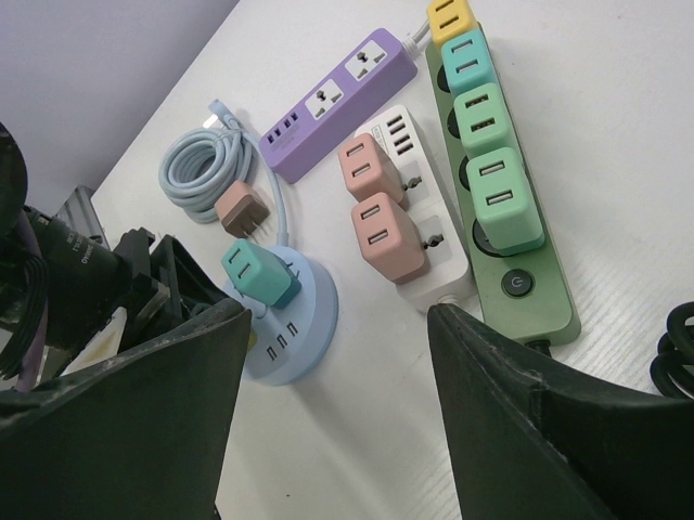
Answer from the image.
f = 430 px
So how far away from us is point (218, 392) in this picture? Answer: 116 mm
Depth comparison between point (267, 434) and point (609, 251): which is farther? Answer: point (267, 434)
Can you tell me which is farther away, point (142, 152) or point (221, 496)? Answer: point (142, 152)
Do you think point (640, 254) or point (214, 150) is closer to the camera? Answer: point (640, 254)
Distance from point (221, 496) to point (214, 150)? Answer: 343 mm
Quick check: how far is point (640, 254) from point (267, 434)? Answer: 273 mm
